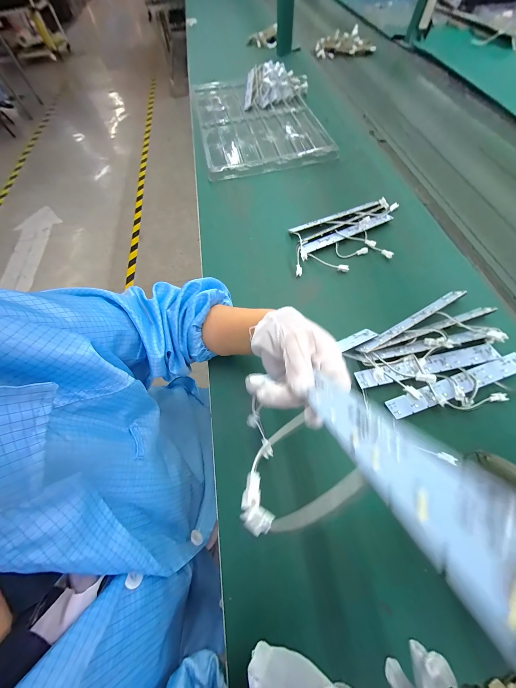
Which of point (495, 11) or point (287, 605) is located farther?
point (495, 11)

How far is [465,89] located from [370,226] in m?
0.777

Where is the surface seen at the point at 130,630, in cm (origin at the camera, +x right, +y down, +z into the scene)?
(-9.9, 22.3, 18.0)

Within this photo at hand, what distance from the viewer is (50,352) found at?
0.165 meters

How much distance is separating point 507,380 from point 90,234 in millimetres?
2044

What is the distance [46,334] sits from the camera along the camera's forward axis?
0.168m

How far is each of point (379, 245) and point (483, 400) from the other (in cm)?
29.0

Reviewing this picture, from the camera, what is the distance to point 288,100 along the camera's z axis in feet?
2.267

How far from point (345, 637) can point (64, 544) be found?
0.821ft

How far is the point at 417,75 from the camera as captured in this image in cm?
79.6

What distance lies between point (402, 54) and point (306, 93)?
22.18 inches

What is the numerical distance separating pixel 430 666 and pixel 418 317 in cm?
34.0

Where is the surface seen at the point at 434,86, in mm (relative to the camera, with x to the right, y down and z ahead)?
(571, -833, 746)

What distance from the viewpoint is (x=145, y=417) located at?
0.266 metres

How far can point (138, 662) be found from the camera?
0.591 feet

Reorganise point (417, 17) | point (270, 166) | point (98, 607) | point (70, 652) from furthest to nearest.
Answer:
1. point (417, 17)
2. point (270, 166)
3. point (98, 607)
4. point (70, 652)

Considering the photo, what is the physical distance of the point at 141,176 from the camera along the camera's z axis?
182.1 centimetres

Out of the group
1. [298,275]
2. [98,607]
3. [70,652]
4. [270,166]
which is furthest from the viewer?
[270,166]

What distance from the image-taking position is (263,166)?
54.4 cm

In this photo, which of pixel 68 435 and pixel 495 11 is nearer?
pixel 68 435

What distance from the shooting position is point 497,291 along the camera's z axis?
14.56 inches

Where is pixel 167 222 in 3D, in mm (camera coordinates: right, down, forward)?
(-629, -848, 1609)

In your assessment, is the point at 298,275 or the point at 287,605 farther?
the point at 298,275
